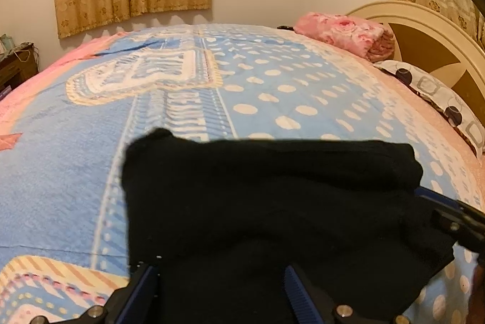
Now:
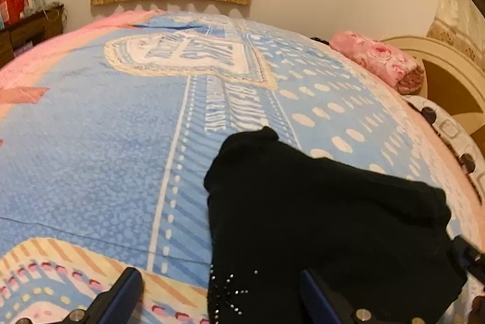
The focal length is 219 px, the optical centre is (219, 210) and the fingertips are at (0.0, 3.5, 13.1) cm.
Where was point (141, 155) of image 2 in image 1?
[89, 176]
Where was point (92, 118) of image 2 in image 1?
[53, 152]
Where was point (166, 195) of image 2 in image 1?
[106, 206]
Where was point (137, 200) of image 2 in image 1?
[85, 214]
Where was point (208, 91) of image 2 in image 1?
[150, 105]
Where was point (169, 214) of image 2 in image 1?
[107, 221]
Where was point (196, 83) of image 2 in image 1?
[140, 101]
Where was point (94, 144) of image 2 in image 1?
[55, 175]
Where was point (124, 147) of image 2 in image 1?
[76, 173]
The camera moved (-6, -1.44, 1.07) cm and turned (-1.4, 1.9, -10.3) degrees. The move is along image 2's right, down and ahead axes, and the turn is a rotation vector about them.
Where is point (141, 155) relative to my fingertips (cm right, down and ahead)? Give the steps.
In image 1: (89, 176)
Lens distortion: too large to triangulate
Depth ≈ 16.8 cm
Right of the camera ≈ -6.4 cm
Down from the camera ≈ -4.5 cm
From the fingertips = (right, down, depth) - fingertips = (-6.4, -4.5, 16.8) - (0.0, 3.5, 13.1) = (-6.4, -8.0, 3.7) cm
If I closed now, would that point be between the fingertips? no
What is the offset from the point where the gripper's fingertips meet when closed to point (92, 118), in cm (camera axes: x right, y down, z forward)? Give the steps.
In image 1: (53, 152)
Lens distortion: too large to triangulate
Depth ≈ 18.6 cm
Right of the camera ≈ -13.3 cm
Down from the camera ≈ -9.6 cm
From the fingertips = (right, down, depth) - fingertips = (-13.3, -9.6, 18.6) - (0.0, 3.5, 13.1) = (-13.3, -13.1, 5.5) cm
If I closed now, would that point be between the fingertips? no
